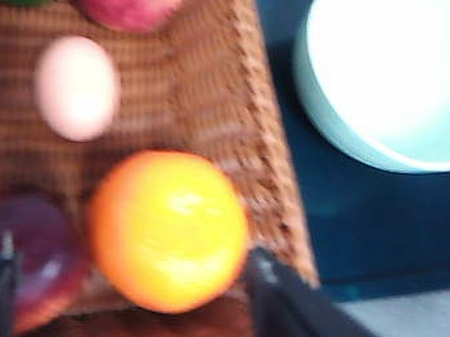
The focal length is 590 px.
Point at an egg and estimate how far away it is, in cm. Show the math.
Position in the image: (75, 84)
Opposite edges: (76, 37), (76, 140)
Apparent size = 140 - 37 = 103 px
Real size ≈ 5.6 cm
Depth = focal length * real size / apparent size = 590 * 5.6 / 103 = 32.1 cm
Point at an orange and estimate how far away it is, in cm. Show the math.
Position in the image: (168, 228)
Opposite edges: (168, 151), (168, 312)
Apparent size = 312 - 151 = 161 px
Real size ≈ 7.5 cm
Depth = focal length * real size / apparent size = 590 * 7.5 / 161 = 27.5 cm
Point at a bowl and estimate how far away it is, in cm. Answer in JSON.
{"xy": [399, 68], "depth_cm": 42.1}
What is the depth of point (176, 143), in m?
0.354
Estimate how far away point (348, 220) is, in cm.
38.1
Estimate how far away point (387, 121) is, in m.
0.408
